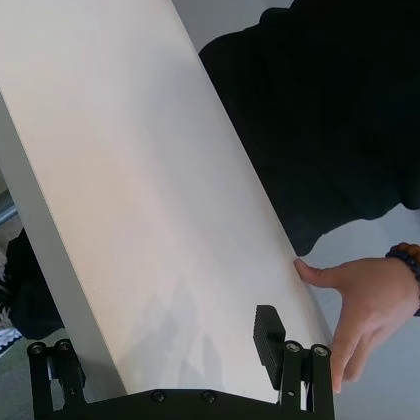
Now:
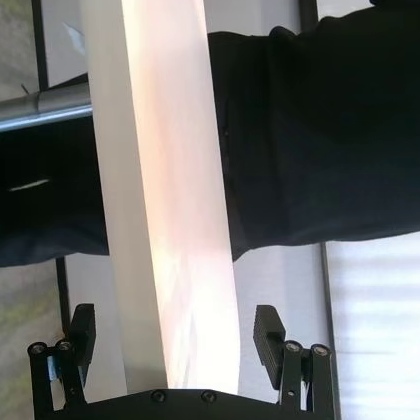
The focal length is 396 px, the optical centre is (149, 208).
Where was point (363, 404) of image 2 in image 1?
out of view
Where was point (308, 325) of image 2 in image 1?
out of view
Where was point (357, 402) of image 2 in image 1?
out of view
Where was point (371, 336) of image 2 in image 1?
out of view
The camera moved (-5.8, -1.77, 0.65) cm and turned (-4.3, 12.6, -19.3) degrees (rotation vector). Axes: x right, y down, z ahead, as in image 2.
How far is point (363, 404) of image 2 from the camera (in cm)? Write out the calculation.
Same point in image 1: out of view, so can't triangulate
Estimated depth ≈ 126.0 cm
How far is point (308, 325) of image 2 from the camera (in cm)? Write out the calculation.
Same point in image 1: out of view, so can't triangulate
Estimated depth ≈ 134.3 cm
